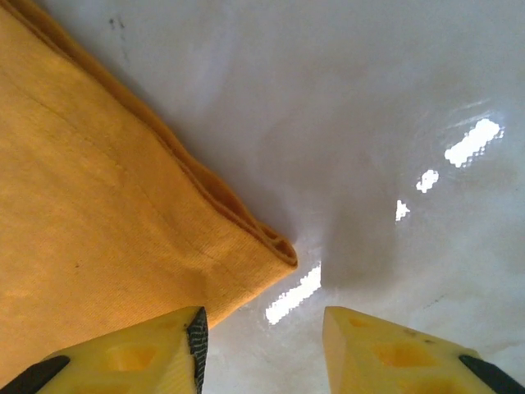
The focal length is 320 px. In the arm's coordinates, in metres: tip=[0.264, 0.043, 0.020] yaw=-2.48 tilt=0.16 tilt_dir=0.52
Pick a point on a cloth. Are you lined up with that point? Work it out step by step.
Cloth: at (123, 233)
Spot straight below the gripper: (270, 292)
Error right in the picture ≈ -0.047 m
Error up in the picture ≈ 0.020 m
Picture right, in the arm's axes = (cos(yaw), sin(yaw)) = (cos(-2.48), sin(-2.48)) = (-0.789, -0.614)
Picture up, in the arm's axes = (-sin(yaw), cos(yaw)) = (0.614, -0.789)
Move = error right · picture right + error up · picture up = -0.047 · (-0.789, -0.614) + 0.020 · (0.614, -0.789) = (0.049, 0.013) m
Target = tip + move = (0.264, 0.043) + (0.049, 0.013) = (0.313, 0.056) m
Length of the move = √(0.049² + 0.013²) = 0.051 m
Lined up (within 0.02 m)? 0.051 ≥ 0.02, so no
